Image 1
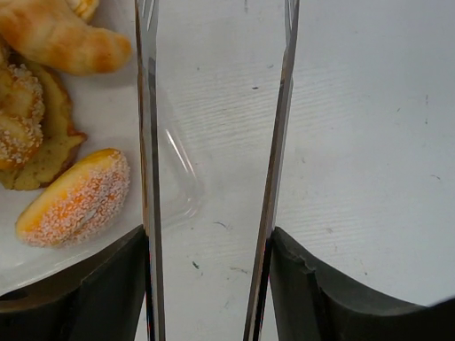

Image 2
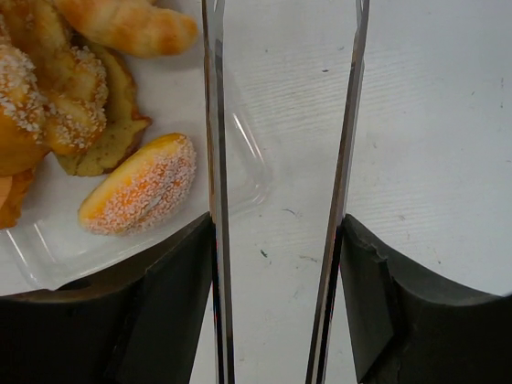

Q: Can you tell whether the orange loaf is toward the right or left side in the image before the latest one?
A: Left
